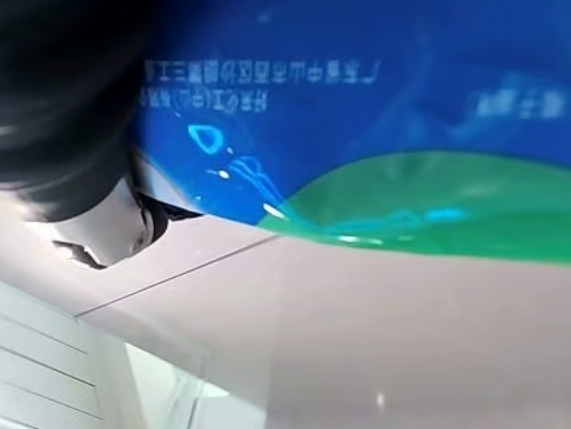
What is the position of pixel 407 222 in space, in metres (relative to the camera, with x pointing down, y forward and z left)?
(0.001, 0.071, -0.019)

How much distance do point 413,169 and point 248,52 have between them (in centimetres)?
3.8

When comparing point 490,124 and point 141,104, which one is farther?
point 141,104

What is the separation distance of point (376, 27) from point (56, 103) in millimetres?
53

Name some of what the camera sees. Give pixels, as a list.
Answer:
- tube [405, 91]

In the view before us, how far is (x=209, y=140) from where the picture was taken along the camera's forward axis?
89 millimetres

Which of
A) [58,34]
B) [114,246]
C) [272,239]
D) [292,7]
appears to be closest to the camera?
[58,34]

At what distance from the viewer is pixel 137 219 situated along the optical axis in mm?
107

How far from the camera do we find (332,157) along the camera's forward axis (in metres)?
0.07

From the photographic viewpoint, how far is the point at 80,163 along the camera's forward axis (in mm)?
76

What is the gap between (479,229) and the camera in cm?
6.7

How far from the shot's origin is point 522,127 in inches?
2.27

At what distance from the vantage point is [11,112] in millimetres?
61

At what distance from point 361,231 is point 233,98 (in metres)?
0.04

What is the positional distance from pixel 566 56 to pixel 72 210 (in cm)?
8.9

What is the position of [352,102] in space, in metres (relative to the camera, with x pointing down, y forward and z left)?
(-0.019, 0.073, -0.011)

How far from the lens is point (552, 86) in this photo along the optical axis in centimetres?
5.5

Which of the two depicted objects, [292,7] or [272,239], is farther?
[272,239]
